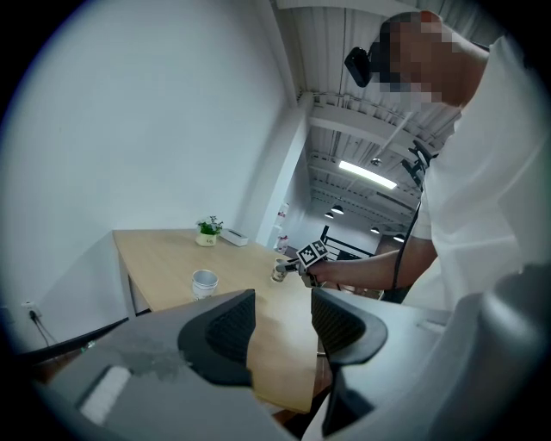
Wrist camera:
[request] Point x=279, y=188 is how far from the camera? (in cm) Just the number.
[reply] 162
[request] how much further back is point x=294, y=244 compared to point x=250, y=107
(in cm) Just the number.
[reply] 387
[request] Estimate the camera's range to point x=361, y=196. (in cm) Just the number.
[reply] 402
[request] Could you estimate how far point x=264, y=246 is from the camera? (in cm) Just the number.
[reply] 120
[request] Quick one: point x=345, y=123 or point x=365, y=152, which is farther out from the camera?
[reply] point x=365, y=152
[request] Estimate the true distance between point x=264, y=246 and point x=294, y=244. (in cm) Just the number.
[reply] 369
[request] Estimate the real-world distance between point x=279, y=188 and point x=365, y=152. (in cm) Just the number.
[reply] 211
